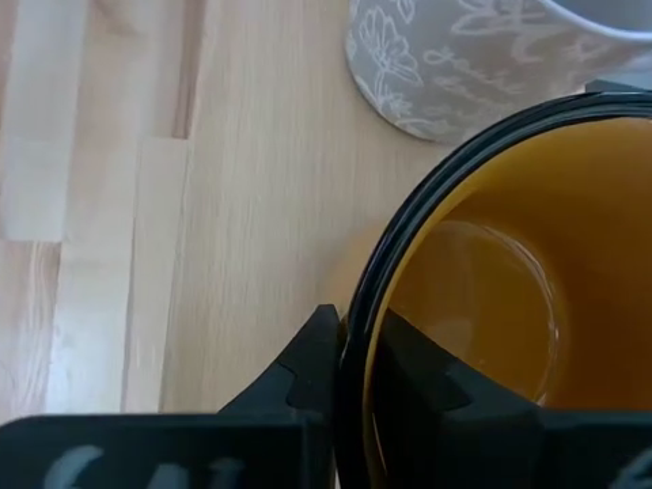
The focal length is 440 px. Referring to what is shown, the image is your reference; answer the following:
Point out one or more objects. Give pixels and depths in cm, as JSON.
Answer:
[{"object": "patterned grey-white mug", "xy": [442, 68], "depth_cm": 14.3}, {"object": "amber mug", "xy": [523, 299], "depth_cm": 14.2}]

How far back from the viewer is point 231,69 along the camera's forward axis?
17.8 centimetres

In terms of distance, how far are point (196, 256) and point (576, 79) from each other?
13.6 centimetres

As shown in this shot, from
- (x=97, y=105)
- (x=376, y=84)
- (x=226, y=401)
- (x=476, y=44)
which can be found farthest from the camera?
(x=97, y=105)

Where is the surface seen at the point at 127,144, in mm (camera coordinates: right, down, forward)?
(-141, -71, 306)

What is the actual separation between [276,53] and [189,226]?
8.3 centimetres

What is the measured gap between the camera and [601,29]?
0.110 metres

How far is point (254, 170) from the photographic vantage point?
174mm

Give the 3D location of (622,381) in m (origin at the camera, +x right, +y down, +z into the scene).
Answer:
(0.087, 0.040, 0.131)

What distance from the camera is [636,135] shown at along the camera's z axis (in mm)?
95

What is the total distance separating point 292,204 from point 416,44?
0.073 metres

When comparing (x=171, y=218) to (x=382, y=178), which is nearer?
(x=382, y=178)

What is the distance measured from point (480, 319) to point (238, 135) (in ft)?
0.369

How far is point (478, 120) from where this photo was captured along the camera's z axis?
0.165m

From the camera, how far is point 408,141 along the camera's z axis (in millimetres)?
198

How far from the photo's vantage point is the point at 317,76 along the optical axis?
0.190 m

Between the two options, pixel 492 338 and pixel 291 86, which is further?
pixel 291 86

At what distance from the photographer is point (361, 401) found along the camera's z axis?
7.9cm
